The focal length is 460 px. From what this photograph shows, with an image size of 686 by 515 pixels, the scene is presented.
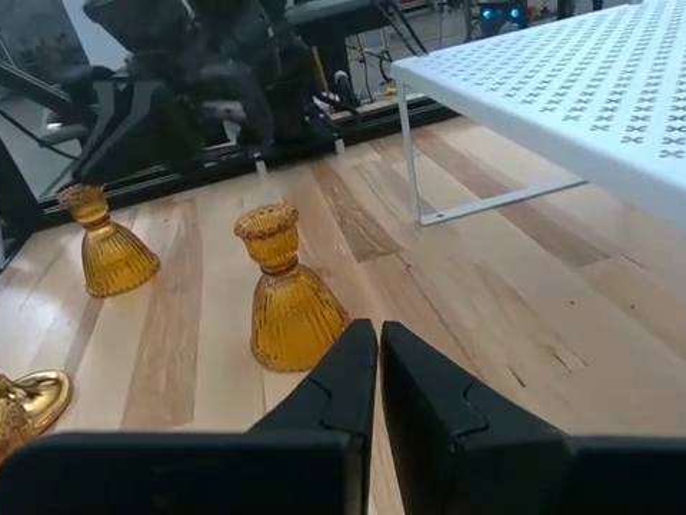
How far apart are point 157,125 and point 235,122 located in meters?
0.053

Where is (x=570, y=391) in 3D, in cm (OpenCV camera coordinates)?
(11.6, 6.8, 23.7)

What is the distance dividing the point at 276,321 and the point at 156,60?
0.196 meters

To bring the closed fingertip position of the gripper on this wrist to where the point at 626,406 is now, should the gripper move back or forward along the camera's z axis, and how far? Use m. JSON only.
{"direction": "forward", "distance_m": 0.115}

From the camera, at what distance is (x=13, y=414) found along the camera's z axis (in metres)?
0.168

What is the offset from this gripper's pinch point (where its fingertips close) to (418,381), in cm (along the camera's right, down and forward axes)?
(0.3, 0.0, -3.6)

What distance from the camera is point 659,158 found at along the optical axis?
139mm

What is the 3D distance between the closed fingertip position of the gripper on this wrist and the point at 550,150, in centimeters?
11.5

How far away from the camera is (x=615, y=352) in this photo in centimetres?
25.3

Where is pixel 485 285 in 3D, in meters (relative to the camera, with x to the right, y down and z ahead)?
(0.098, 0.019, 0.323)

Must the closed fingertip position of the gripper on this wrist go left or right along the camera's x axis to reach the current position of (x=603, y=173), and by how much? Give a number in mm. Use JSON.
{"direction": "right", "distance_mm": 76}

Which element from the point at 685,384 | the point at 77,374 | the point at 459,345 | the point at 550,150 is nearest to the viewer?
the point at 550,150

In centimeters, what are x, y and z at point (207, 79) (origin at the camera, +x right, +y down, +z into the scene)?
(-9.2, -12.1, 31.6)

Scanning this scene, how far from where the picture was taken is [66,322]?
384 millimetres

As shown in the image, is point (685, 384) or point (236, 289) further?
point (236, 289)

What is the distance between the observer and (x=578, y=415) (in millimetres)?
226

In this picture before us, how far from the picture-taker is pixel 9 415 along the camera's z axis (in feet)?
0.548

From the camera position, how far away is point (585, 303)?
0.289 m

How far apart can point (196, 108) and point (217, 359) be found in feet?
0.571

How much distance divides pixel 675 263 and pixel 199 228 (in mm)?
417

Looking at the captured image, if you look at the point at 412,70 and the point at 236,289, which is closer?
the point at 412,70

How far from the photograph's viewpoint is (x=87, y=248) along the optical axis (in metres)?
0.408

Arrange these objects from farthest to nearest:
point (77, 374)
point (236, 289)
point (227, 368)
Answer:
1. point (236, 289)
2. point (77, 374)
3. point (227, 368)

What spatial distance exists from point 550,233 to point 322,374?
1.086ft

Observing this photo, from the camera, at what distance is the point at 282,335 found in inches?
11.13

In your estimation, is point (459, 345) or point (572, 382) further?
point (459, 345)

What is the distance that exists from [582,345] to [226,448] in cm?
27.0
